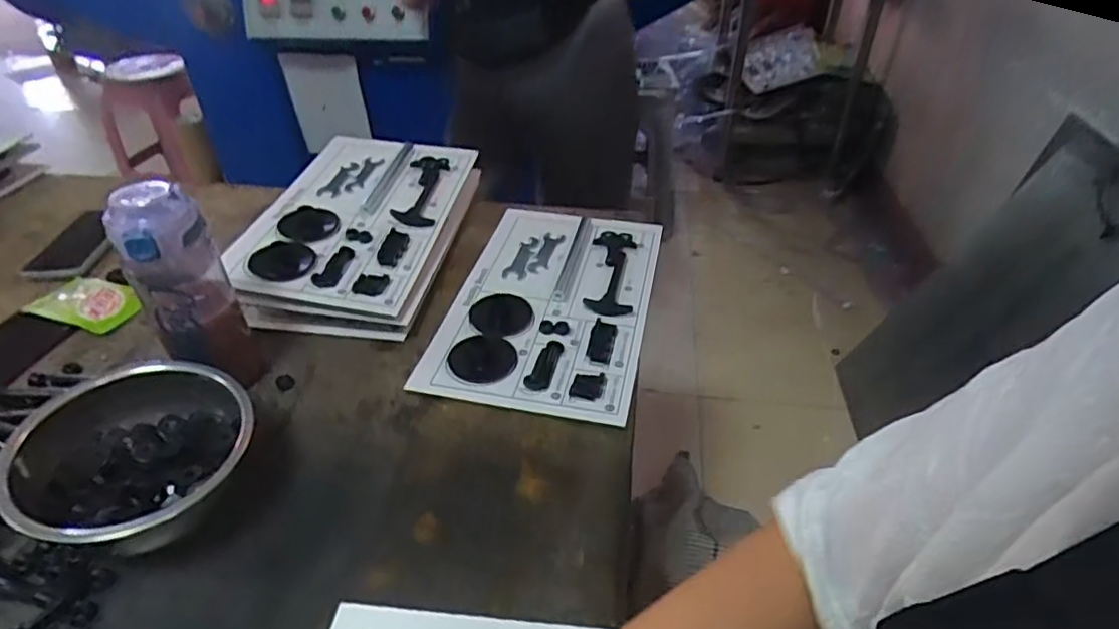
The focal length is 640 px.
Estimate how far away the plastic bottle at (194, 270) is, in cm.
59.3
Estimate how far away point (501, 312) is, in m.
0.726
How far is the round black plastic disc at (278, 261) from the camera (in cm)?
72.3
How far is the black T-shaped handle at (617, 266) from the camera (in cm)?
79.4
